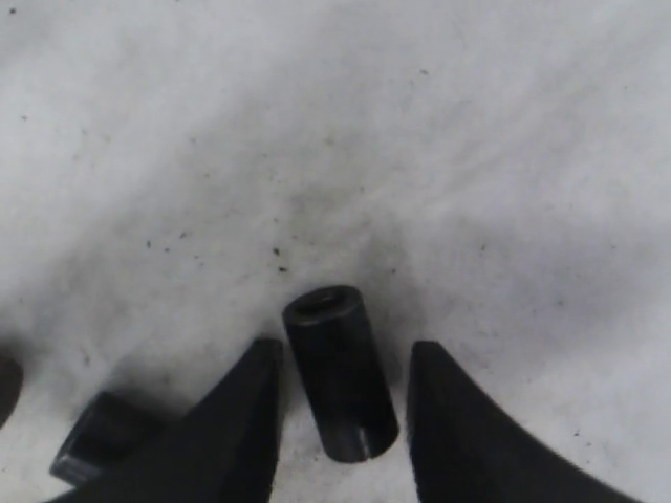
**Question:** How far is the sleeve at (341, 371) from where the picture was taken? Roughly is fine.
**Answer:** Approx. 11 cm

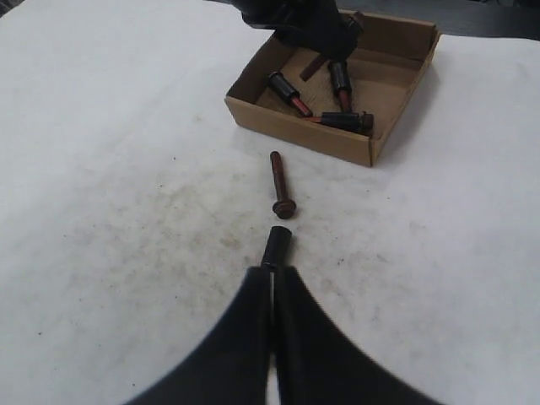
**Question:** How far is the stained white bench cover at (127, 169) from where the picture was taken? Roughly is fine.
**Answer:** Approx. 43 cm

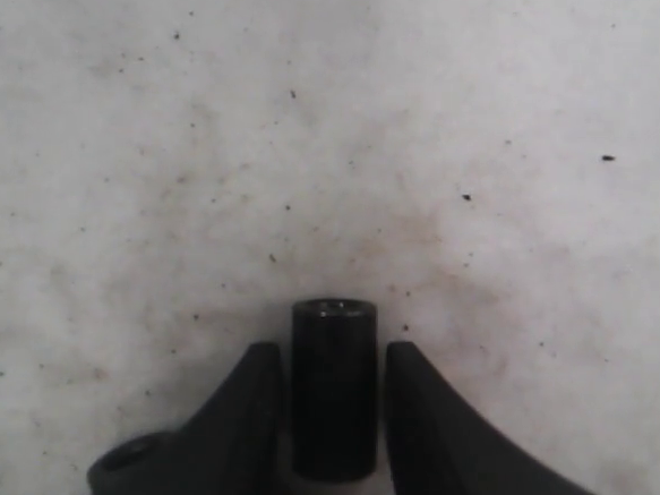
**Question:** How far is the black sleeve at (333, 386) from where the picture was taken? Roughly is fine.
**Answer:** Approx. 10 cm

